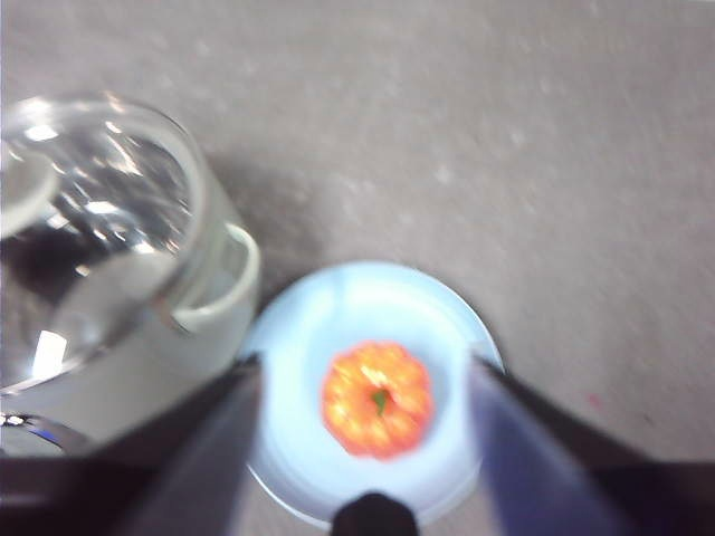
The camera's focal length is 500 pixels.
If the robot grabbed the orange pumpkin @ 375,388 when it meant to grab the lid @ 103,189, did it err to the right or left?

Right

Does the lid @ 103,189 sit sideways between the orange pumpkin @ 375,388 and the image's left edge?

Yes

